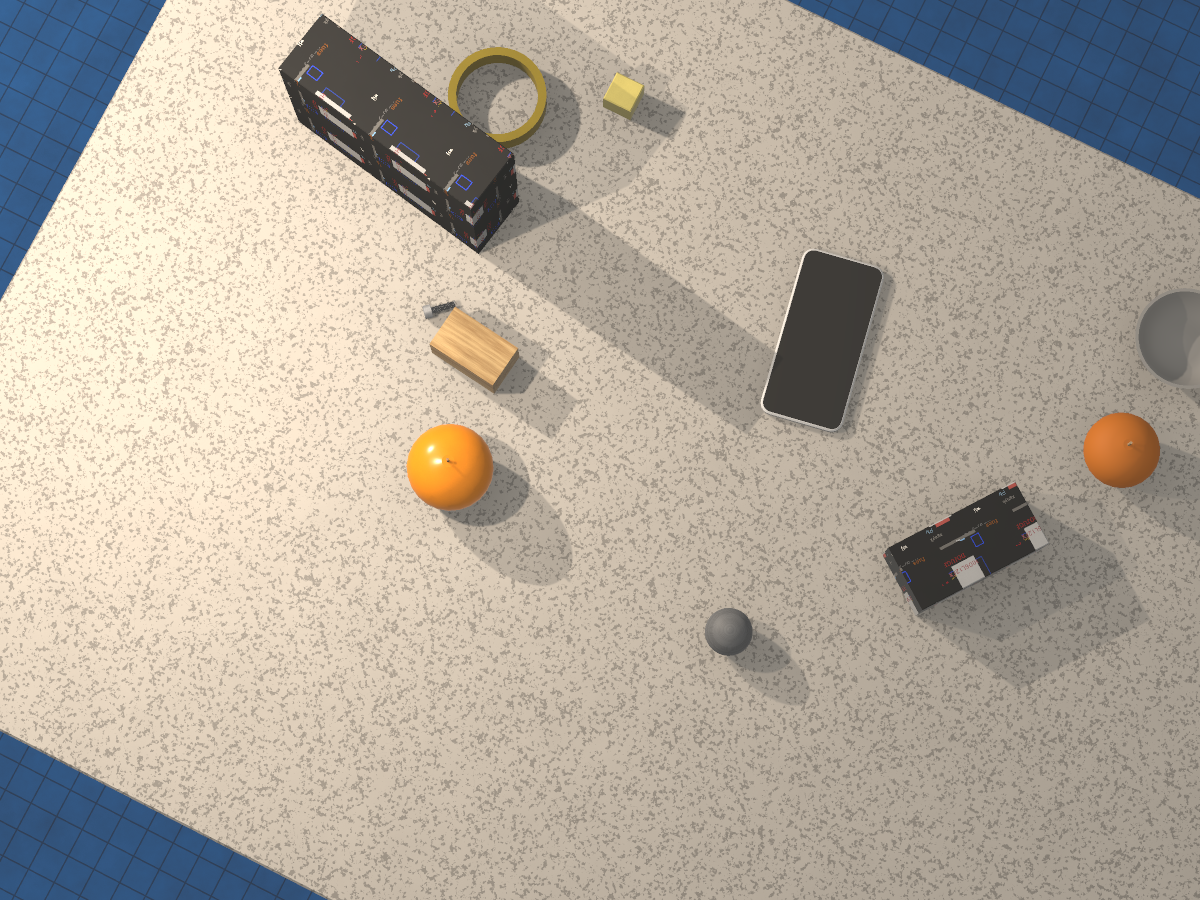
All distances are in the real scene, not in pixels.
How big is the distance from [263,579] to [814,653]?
0.503m

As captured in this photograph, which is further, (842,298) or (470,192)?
(842,298)

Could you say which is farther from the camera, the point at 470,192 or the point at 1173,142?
the point at 1173,142

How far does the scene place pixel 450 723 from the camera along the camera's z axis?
2.339 m

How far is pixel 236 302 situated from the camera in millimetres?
2401

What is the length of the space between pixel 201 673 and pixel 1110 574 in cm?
82.7

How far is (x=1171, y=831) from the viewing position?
2326 mm

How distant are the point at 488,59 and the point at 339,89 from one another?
209 mm

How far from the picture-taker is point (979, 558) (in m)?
2.313

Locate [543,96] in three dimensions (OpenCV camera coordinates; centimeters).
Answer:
(-5.2, -32.7, 240.9)

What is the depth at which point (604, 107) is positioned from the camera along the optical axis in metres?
2.431

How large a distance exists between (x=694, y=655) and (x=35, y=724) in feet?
1.953

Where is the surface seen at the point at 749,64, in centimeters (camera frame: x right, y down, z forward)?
(14.0, -36.1, 244.0)

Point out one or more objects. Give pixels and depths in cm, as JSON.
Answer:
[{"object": "bolt", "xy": [436, 309], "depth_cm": 239.2}]

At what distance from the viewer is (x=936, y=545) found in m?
2.315

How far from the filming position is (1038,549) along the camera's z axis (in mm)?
2326

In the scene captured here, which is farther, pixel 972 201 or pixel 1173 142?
pixel 1173 142

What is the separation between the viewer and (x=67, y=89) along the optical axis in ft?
10.973
